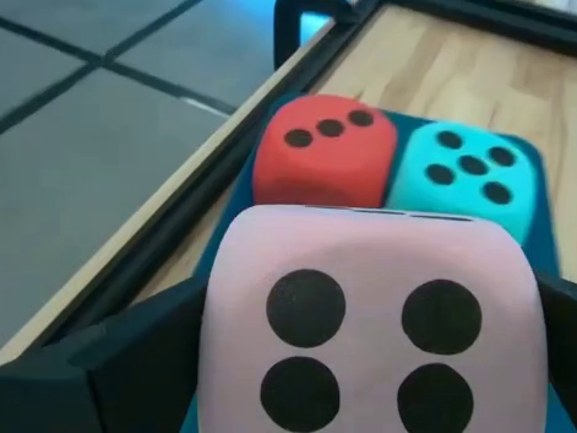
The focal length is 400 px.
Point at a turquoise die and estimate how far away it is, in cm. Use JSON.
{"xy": [466, 174], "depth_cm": 22.6}
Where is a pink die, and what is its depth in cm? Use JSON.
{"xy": [374, 321], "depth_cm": 8.1}
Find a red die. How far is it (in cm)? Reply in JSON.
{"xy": [327, 145], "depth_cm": 23.1}
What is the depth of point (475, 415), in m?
0.081
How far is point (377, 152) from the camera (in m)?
0.233
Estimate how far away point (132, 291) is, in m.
0.246
